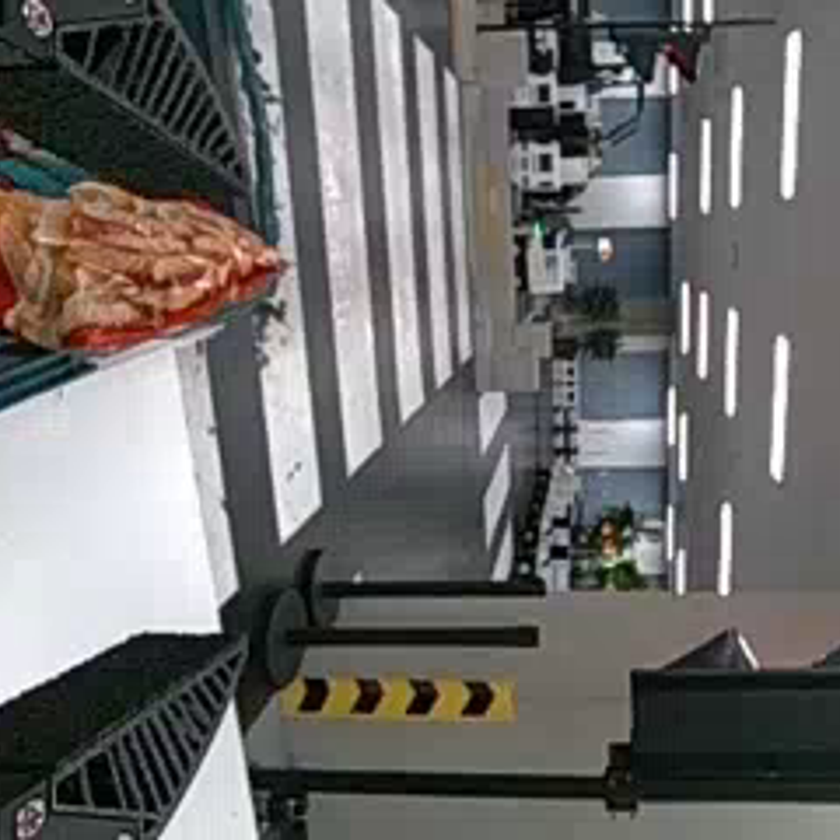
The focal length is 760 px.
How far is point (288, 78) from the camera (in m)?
2.731
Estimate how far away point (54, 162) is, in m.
0.305
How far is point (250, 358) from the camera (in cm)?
240.1
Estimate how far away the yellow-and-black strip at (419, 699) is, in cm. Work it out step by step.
Actual size ≈ 78.7 cm
Edges: (281, 697), (512, 702)
Size in pixels = √((512 - 281)² + (702 - 697)²) = 231 px
Depth = focal length × actual size / size in pixels = 760 × 78.7 / 231 = 258.9 cm
